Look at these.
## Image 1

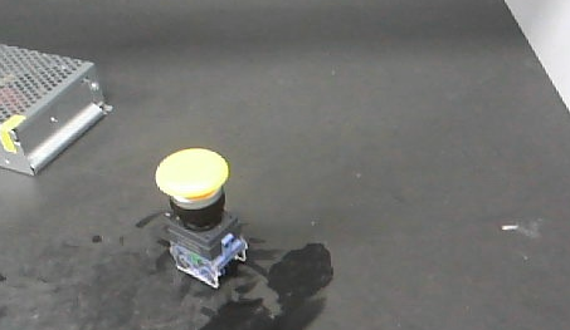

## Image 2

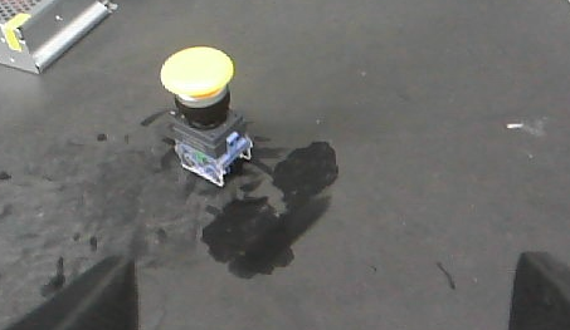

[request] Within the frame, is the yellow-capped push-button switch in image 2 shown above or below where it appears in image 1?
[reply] Above.
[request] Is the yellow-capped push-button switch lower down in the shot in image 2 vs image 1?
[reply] No.
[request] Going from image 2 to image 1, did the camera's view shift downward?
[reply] No.
